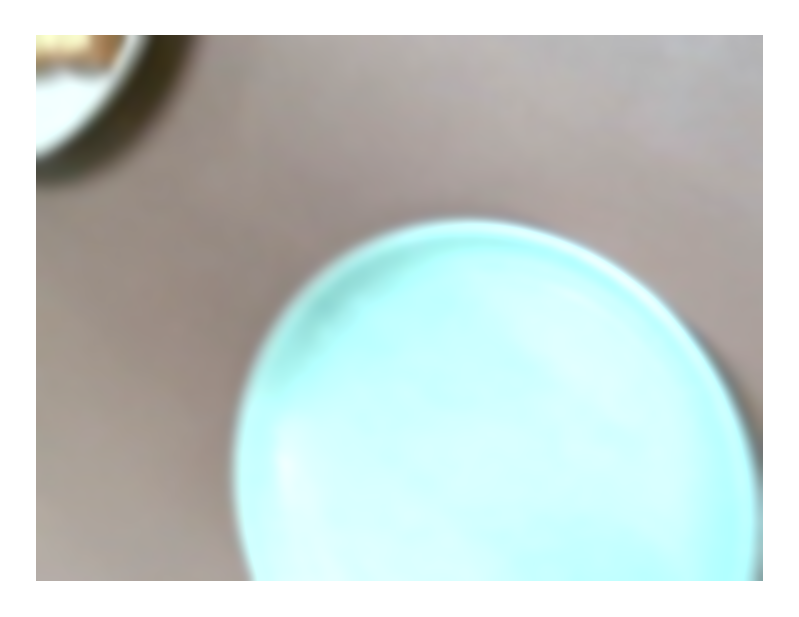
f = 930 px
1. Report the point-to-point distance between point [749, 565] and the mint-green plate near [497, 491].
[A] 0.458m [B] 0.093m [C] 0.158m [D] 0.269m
[B]
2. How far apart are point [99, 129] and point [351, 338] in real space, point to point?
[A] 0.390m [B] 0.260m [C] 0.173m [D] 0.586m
[C]
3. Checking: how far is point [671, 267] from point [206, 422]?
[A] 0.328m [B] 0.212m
[B]
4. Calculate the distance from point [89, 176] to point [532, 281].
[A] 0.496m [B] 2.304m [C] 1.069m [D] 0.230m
[D]
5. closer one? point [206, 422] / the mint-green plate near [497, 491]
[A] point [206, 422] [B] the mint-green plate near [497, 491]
[B]
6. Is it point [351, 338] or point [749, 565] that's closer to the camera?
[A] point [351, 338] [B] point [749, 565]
[B]
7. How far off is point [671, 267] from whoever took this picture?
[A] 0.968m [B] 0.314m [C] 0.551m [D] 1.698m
[B]
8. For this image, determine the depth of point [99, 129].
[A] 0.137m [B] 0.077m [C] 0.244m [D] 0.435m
[D]
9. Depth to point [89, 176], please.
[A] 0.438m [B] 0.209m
[A]
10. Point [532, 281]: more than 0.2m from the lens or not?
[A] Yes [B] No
[A]
